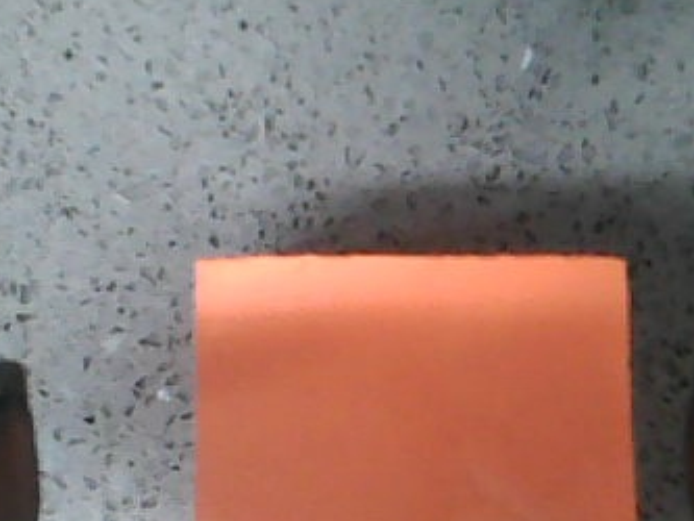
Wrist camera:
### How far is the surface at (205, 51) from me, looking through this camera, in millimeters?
204 millimeters

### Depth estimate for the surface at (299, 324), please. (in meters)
0.140 meters

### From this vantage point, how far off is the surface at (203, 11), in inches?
8.0 inches

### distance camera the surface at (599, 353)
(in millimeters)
140 millimeters

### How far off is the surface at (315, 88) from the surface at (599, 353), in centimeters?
8.8 centimeters

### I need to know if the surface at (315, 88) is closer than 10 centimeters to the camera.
No

